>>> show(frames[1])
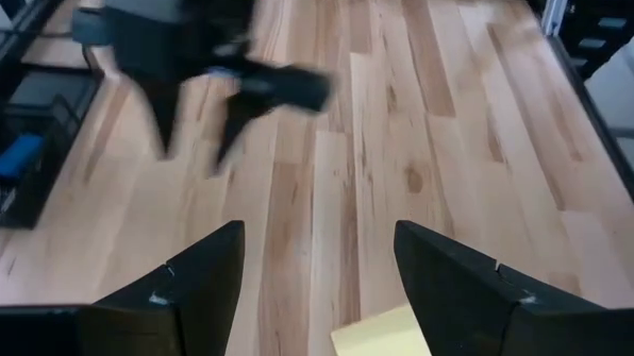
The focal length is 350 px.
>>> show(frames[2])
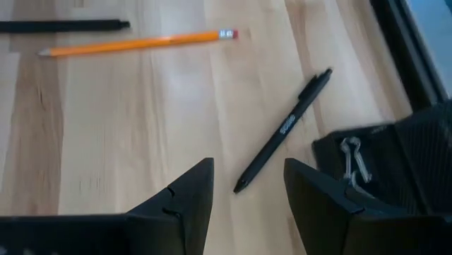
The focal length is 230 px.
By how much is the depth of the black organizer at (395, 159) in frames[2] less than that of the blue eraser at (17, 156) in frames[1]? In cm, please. 12.5 cm
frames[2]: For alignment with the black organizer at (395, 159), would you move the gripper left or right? right
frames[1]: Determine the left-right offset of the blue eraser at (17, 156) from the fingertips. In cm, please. left by 25.6 cm
